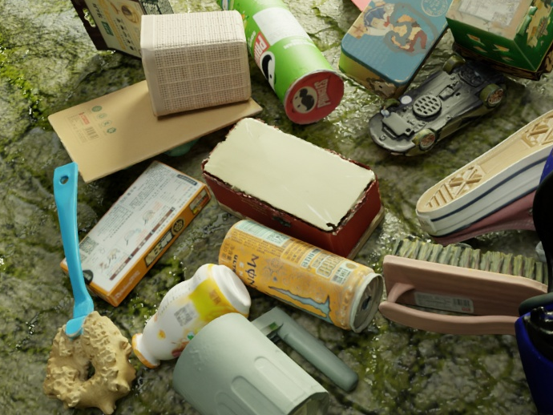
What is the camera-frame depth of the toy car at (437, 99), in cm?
76.4
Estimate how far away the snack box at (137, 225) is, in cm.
75.7
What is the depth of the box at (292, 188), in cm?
71.8
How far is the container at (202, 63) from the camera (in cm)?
81.9
